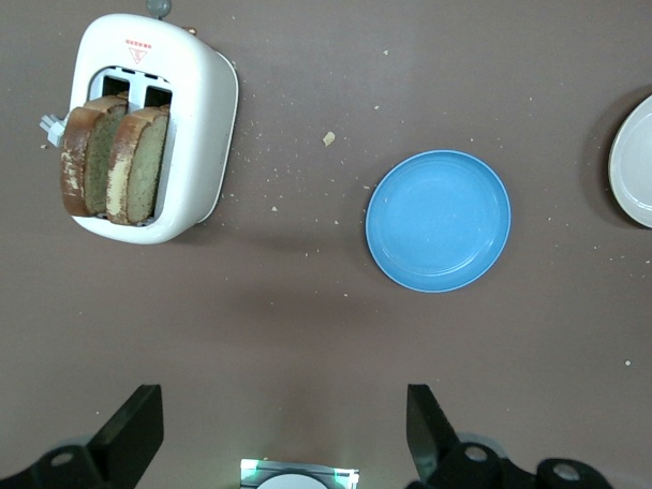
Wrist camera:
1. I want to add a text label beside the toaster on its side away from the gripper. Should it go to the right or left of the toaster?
Left
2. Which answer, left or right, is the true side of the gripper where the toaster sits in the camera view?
Left
